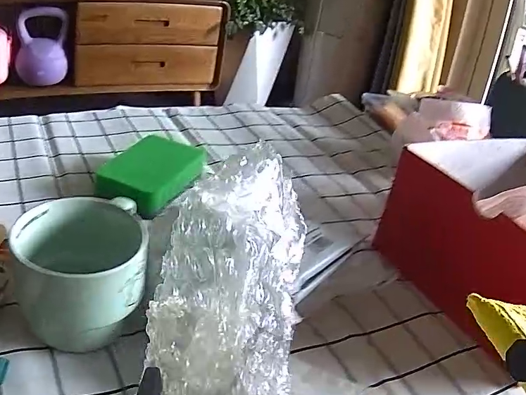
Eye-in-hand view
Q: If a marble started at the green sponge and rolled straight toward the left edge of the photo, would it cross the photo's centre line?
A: no
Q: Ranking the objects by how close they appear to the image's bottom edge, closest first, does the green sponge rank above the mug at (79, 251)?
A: no
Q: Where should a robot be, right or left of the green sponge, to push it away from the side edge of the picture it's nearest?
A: left
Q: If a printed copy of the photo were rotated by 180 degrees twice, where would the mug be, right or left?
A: left
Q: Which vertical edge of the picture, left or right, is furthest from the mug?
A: right
